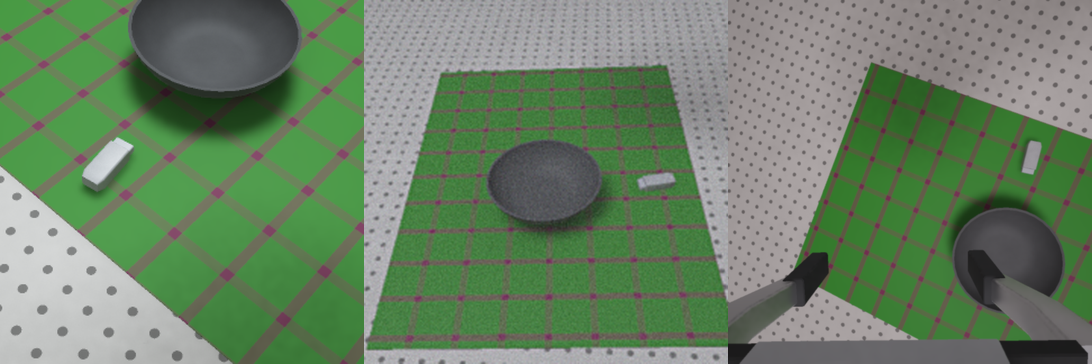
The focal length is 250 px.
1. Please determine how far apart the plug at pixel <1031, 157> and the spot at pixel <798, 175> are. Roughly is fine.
Best guess: 15 inches.
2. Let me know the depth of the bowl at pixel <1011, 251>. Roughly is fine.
About 15 inches.
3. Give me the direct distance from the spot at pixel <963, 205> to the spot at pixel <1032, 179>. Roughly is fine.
4 inches
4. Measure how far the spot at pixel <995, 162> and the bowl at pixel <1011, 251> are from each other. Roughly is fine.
Just about 5 inches.
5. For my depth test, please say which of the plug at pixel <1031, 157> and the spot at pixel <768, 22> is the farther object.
the spot at pixel <768, 22>
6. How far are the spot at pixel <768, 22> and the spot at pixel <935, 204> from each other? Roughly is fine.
That's roughly 17 inches.
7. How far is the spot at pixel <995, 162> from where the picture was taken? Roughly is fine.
About 15 inches from the camera.
